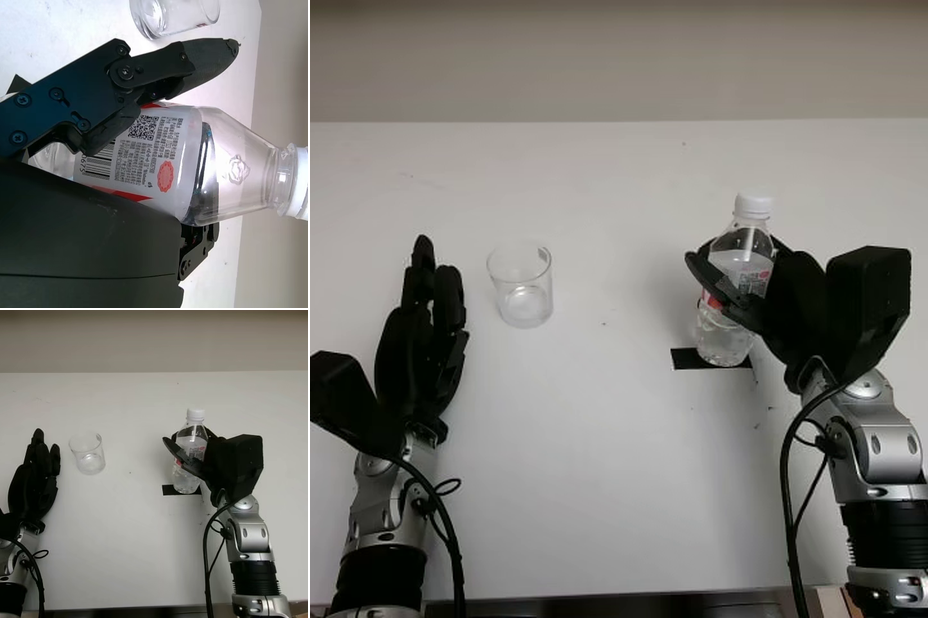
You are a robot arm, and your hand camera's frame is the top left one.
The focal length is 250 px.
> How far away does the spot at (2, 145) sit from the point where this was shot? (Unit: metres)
About 0.065 metres from the camera.
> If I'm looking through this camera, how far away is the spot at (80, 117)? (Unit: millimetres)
75 millimetres.
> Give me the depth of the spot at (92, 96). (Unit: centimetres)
7.7 centimetres or so.
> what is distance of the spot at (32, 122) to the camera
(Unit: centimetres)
About 6.9 centimetres.
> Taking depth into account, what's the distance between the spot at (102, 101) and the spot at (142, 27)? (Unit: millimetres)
About 256 millimetres apart.
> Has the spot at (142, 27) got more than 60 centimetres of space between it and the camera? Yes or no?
No
